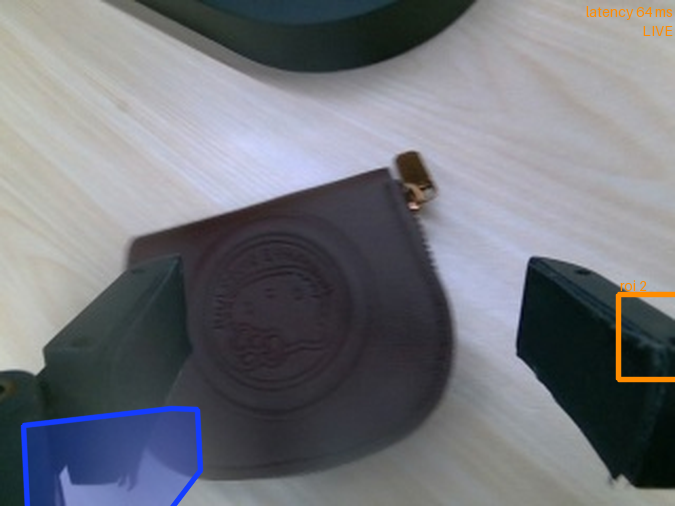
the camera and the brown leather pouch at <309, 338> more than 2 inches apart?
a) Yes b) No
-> a)
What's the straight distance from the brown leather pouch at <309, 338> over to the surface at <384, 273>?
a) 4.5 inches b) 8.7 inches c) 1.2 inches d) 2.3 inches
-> c)
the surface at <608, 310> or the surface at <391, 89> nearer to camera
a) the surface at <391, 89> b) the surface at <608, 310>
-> b)
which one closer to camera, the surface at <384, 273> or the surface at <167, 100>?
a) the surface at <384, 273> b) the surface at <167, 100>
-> a)
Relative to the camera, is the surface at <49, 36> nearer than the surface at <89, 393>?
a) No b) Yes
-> a)
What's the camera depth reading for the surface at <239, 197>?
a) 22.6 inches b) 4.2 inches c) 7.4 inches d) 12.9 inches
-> c)
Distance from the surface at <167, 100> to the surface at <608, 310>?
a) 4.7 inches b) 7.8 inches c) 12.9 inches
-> b)
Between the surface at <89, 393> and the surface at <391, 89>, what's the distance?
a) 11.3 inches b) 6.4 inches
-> b)
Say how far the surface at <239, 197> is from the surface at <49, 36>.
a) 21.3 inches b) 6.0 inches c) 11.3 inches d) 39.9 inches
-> b)
